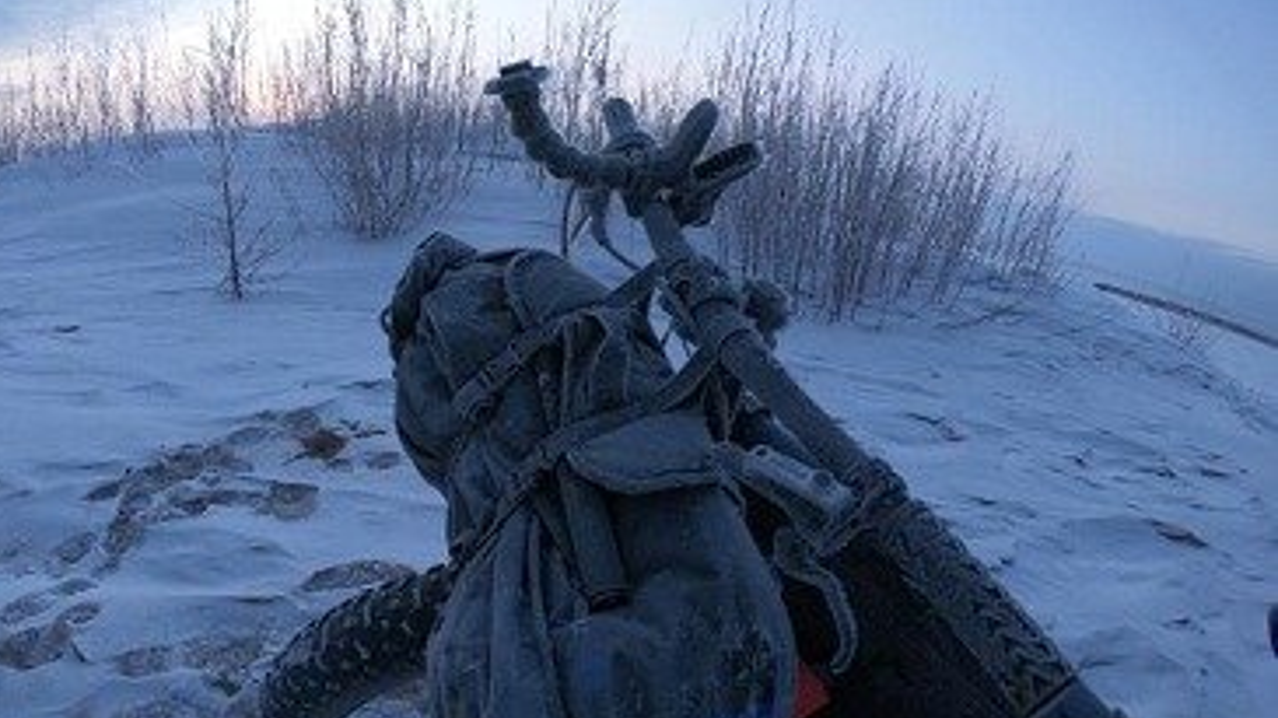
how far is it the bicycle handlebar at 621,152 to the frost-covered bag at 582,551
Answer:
0.58 m
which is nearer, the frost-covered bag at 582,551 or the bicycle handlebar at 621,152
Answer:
The frost-covered bag
